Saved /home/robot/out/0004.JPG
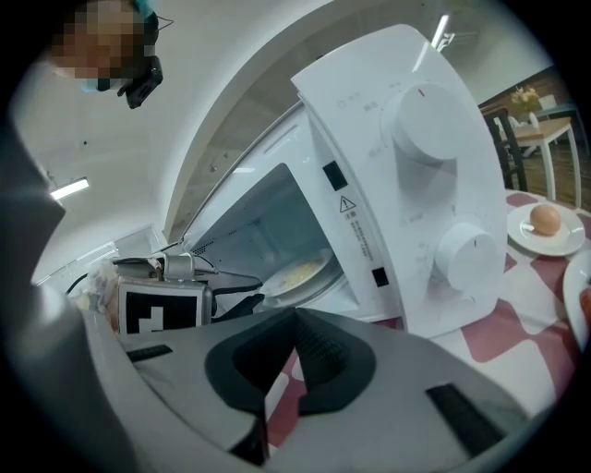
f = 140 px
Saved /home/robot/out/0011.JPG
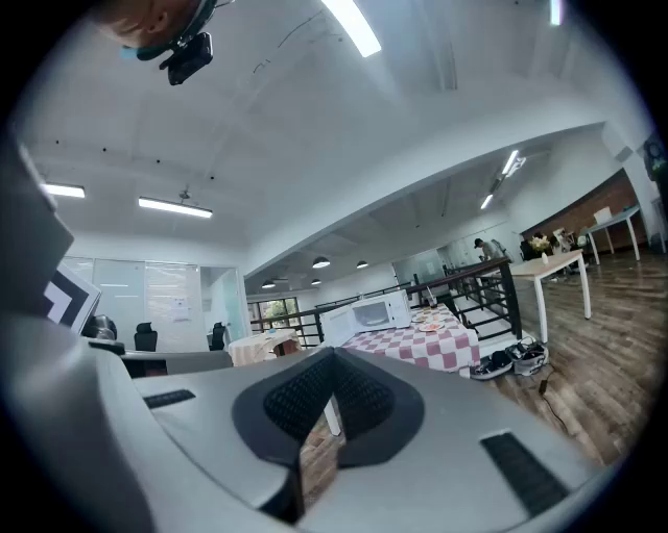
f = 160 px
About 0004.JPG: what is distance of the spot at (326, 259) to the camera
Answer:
25.3 cm
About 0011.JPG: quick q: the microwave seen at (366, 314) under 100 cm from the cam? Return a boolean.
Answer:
False
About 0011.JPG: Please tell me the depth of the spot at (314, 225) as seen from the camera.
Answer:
242.8 cm
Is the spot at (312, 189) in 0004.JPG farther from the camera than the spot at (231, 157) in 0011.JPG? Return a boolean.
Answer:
False
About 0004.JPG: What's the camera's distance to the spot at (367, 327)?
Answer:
6.6 cm
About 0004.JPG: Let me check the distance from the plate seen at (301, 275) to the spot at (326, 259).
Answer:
5.5 cm
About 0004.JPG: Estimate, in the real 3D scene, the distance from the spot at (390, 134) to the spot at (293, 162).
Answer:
7.6 cm
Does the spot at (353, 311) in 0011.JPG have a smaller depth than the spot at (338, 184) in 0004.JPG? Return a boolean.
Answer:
False
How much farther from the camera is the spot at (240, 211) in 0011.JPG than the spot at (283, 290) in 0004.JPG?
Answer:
287.9 cm
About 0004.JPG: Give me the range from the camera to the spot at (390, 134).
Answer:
5.2 cm
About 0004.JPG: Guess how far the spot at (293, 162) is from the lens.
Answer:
10.8 cm
